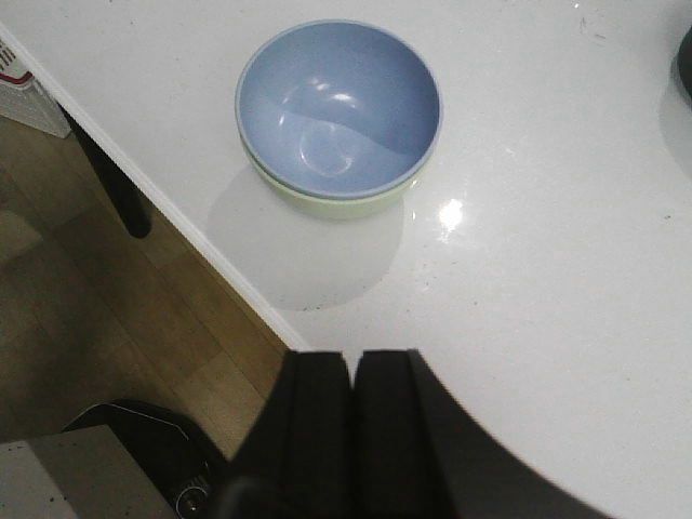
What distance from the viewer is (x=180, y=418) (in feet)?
3.373

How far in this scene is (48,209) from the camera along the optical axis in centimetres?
123.3

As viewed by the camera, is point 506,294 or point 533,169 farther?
point 533,169

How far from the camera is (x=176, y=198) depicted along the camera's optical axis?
39.5 cm

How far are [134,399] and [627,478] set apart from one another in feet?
3.090

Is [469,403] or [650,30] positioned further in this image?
[650,30]

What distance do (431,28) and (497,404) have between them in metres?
0.336

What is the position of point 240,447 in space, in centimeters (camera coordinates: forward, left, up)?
(8.1, 1.5, -3.0)

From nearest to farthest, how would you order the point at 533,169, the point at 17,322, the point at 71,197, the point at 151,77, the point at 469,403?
the point at 469,403, the point at 533,169, the point at 151,77, the point at 17,322, the point at 71,197

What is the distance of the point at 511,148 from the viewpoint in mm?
429

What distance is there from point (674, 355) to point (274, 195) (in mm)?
296

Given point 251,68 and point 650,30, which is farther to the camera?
point 650,30

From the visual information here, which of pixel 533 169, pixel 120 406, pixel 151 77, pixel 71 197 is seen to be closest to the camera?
pixel 533 169

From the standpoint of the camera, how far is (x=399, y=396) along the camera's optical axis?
96 mm

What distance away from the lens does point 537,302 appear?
0.369 meters

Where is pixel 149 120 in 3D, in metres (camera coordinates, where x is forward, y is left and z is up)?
(0.427, 0.153, 0.101)

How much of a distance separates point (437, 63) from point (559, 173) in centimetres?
14.4

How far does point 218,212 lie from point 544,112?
0.279 m

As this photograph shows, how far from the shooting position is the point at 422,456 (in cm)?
8.2

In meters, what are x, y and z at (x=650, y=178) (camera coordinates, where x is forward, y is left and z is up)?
(0.421, -0.241, 0.053)

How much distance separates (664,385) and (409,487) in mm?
338

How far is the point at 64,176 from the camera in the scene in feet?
4.181

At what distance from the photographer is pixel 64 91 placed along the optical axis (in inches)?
17.19
